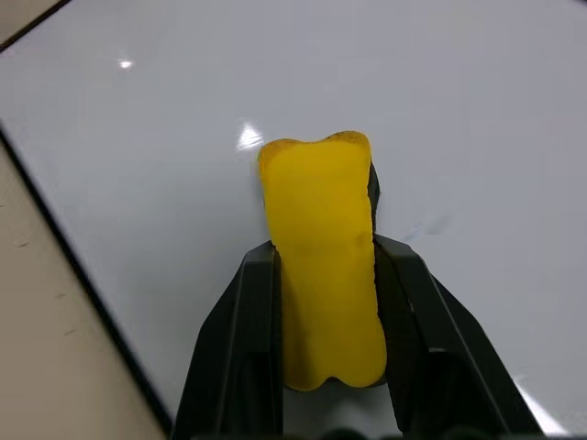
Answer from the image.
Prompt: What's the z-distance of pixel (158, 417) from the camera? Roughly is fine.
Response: Approximately 10 cm

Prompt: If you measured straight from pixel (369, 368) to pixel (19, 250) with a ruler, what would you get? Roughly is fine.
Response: Approximately 12 cm

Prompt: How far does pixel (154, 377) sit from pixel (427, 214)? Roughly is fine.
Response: Approximately 10 cm

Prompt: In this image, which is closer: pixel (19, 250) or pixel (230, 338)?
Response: Pixel (230, 338)

